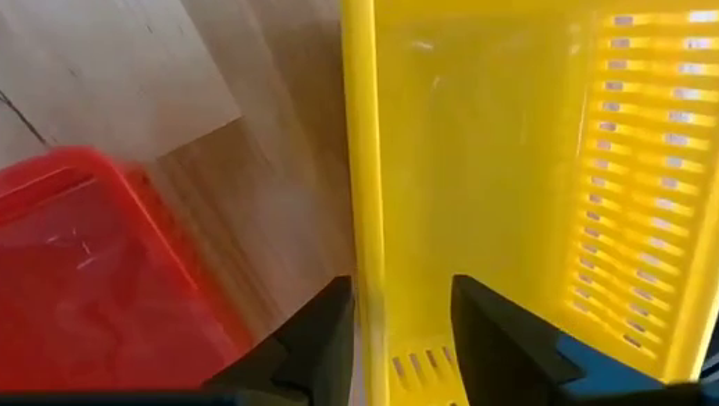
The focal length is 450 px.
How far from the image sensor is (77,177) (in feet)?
0.467

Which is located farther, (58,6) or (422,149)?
(422,149)

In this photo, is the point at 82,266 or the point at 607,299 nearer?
the point at 82,266

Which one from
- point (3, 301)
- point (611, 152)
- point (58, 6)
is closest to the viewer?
point (58, 6)

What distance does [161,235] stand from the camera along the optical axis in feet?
0.487

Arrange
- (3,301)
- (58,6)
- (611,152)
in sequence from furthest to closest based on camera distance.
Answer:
(611,152) > (3,301) > (58,6)

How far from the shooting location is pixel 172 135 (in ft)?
0.485

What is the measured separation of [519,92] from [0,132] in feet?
0.564

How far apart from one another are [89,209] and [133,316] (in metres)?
0.042

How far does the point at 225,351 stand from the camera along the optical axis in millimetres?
171

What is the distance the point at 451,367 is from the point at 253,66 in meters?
0.141

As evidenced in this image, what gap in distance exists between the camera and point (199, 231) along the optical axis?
160mm

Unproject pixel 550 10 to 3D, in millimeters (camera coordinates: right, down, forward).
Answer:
(68, -68, 161)

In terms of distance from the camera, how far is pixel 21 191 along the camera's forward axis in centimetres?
14.0

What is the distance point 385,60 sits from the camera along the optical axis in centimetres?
15.3

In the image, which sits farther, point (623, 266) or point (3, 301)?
point (623, 266)

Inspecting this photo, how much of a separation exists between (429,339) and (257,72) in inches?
5.05

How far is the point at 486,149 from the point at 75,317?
161 mm

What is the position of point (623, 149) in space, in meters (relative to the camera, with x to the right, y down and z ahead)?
(0.099, -0.020, 0.168)

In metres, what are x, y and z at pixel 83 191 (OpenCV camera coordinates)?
(-0.088, -0.004, 0.144)

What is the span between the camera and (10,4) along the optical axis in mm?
126

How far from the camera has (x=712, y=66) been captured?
137mm

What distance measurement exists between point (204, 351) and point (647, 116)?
0.183 m
